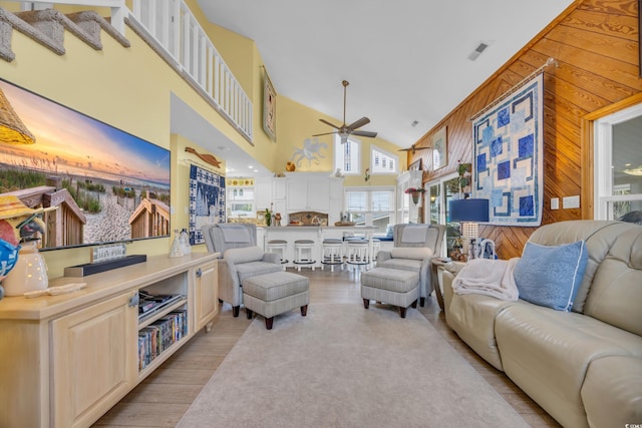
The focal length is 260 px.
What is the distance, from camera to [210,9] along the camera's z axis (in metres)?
4.66

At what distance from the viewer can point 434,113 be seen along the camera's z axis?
493 centimetres

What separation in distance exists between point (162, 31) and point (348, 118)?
5027 millimetres

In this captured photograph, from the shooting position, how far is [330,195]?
23.5ft

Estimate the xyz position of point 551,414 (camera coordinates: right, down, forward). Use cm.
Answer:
(119, 103, 136)

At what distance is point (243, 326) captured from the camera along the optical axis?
105 inches

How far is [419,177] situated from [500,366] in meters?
4.80

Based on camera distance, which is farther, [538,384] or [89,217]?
[89,217]

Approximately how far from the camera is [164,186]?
2.45 meters

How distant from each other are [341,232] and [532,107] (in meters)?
4.13

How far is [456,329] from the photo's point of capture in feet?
7.52

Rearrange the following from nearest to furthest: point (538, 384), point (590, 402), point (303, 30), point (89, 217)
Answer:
point (590, 402)
point (538, 384)
point (89, 217)
point (303, 30)

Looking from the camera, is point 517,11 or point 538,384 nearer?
point 538,384

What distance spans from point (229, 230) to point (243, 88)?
3.18 metres

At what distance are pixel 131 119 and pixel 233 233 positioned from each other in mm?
1654

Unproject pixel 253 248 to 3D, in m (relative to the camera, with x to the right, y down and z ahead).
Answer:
(-0.87, 0.44, 3.40)

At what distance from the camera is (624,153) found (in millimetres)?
2043

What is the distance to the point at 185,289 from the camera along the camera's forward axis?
2.10 metres

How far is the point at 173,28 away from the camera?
271 centimetres

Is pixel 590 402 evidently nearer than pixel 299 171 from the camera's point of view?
Yes

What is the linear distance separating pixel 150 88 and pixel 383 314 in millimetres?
3204

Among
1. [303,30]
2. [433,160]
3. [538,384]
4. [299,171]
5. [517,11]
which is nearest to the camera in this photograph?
[538,384]

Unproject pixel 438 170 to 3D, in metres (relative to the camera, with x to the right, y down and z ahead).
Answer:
(2.33, -0.85, 5.20)
